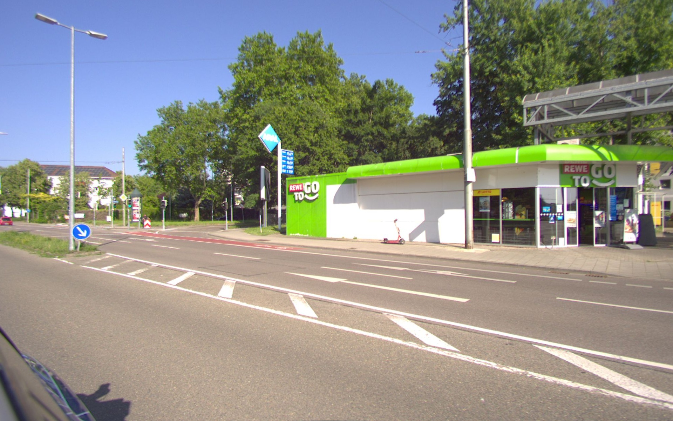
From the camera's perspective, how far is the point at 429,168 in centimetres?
1576

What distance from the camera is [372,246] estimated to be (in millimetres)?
16793

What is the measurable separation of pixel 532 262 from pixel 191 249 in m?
13.9

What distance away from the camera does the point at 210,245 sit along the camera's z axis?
18.7 m

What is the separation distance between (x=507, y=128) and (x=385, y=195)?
15.5 meters

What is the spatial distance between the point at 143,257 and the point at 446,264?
420 inches

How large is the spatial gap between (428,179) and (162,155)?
1748 inches

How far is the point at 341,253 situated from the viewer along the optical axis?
49.0 ft

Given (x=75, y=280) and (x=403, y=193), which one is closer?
(x=75, y=280)

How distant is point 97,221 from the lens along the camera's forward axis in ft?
211

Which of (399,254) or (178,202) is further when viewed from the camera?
(178,202)

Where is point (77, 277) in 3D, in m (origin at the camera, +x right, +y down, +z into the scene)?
(-6.09, 1.59, 8.39)

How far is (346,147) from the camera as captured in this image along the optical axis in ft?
122

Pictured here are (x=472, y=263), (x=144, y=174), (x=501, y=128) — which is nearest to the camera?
(x=472, y=263)

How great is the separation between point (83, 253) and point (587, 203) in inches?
1039

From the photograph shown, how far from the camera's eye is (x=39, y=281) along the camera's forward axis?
779 centimetres

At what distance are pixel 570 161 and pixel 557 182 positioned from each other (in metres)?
0.96

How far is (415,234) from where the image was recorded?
1748cm

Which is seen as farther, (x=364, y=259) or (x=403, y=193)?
(x=403, y=193)

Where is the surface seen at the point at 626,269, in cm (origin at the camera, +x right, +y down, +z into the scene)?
(859, 170, 1019)

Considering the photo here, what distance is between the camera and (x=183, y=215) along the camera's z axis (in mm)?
71376

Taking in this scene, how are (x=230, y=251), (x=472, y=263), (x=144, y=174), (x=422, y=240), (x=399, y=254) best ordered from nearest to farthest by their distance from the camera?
(x=472, y=263), (x=399, y=254), (x=230, y=251), (x=422, y=240), (x=144, y=174)

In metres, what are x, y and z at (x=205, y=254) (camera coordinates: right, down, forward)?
(-4.90, 1.73, 13.65)
